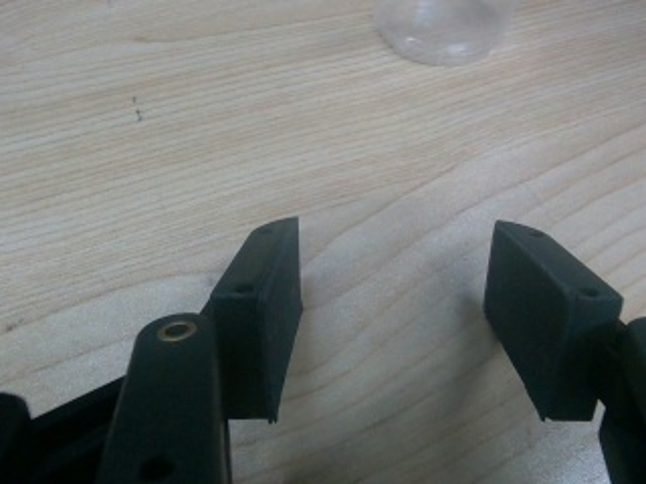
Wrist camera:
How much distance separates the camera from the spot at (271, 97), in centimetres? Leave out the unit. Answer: 14.6
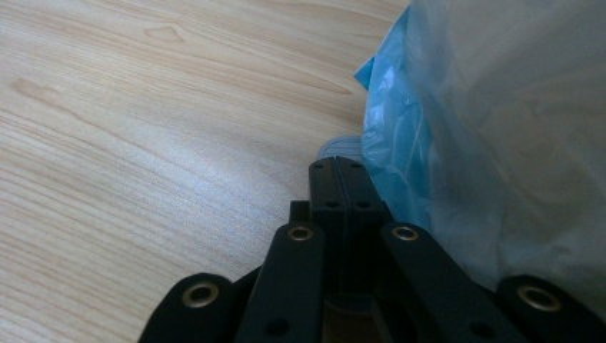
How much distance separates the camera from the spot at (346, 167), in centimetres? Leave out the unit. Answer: 9.3
